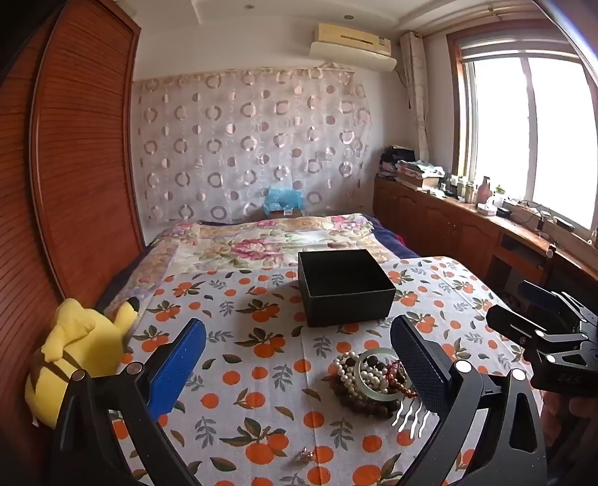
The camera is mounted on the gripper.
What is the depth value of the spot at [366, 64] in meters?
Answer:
about 1.64 metres
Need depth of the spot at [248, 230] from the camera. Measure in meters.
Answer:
about 1.44 metres
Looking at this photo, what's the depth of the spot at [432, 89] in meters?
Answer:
about 1.55 metres
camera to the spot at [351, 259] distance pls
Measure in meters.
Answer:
about 0.41 metres
